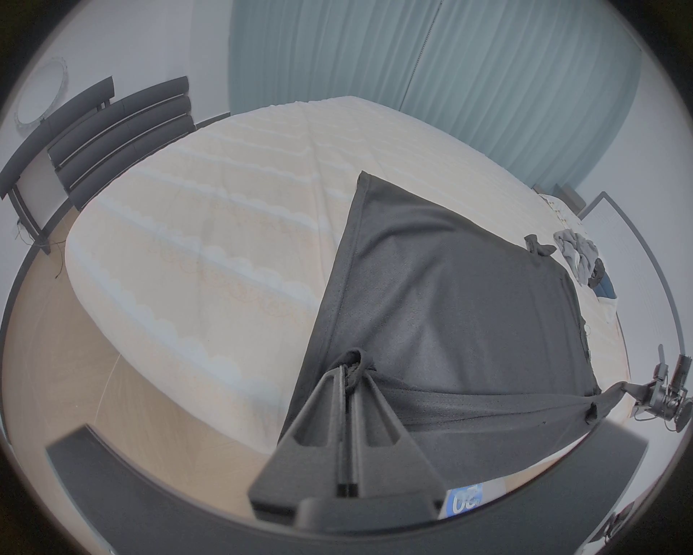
What's the distance to the surface at x=390, y=291 from the camera position? Answer in cm.

16.0

Could you work out the distance between the surface at x=279, y=230 and the surface at x=270, y=441? Answer in cm.

17.7

I want to know how far the surface at x=270, y=441 is from the camera. Answer in cm.

9.6

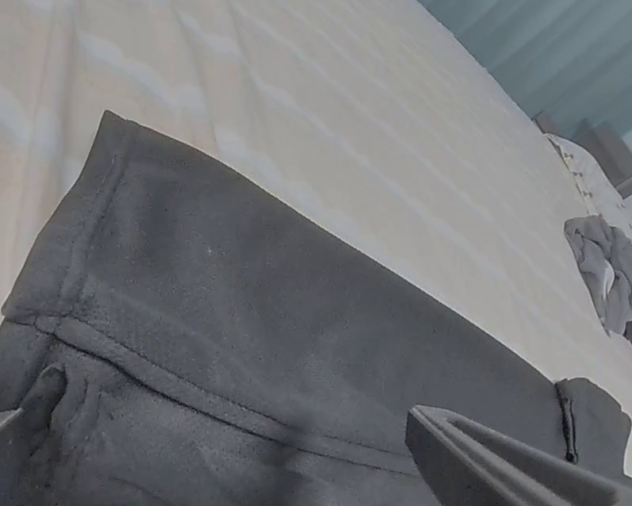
What's the distance to the surface at x=535, y=504 from the camera position? Answer in cm.

5.9

Could you work out the distance between the surface at x=270, y=300 and the surface at x=139, y=106? Answer in cm.

10.7

I want to know how far the surface at x=270, y=300 is from the camera. Answer in cm.

16.3

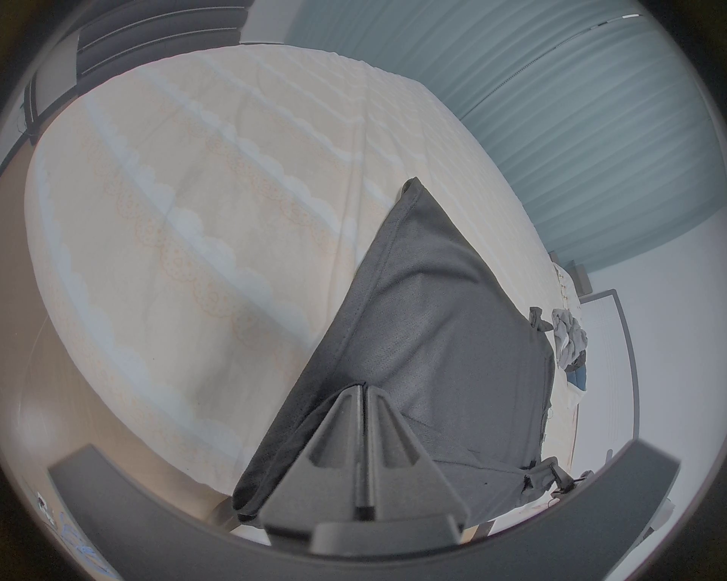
What's the distance to the surface at x=476, y=402 from the camera position? Answer in cm.

16.6

Could you work out the distance between the surface at x=384, y=284 and the surface at x=328, y=381? Answer in cm.

7.8

I want to know how far the surface at x=484, y=137 is from the camera. Answer in cm.

100.7

